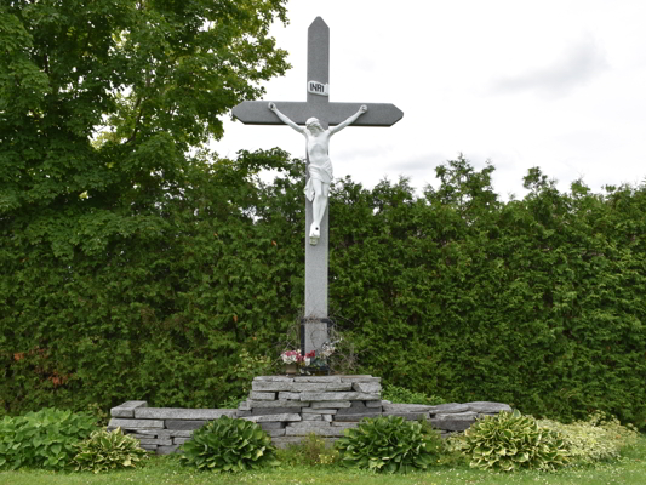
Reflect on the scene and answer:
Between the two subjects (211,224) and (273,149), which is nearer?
(211,224)

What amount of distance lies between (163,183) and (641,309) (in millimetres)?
6467

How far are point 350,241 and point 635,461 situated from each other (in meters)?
3.85

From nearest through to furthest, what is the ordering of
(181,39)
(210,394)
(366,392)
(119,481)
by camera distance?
(119,481) → (366,392) → (210,394) → (181,39)

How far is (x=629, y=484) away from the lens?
400 cm

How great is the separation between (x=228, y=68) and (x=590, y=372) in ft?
23.3

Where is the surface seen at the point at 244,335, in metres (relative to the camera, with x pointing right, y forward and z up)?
(-0.98, 6.15, -1.16)

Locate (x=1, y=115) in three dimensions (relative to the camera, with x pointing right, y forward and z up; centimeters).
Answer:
(-387, 598, 153)

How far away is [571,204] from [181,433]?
18.1ft

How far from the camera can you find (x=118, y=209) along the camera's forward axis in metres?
6.23

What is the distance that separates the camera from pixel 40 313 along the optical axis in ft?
19.9

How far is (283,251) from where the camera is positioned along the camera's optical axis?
6254mm

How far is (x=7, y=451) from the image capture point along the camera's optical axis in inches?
181

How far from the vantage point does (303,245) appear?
6.31m

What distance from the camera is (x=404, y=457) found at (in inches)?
175

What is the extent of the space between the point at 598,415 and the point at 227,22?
7732 mm

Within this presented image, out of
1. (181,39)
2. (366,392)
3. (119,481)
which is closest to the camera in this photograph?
(119,481)

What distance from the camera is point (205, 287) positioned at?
6106 millimetres

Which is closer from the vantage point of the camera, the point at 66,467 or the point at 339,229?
the point at 66,467

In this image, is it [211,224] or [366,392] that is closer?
[366,392]

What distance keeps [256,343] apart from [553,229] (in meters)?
4.04

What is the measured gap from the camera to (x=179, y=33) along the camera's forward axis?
24.2 feet

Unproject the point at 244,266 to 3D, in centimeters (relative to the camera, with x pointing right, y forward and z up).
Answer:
(-98, 614, -29)
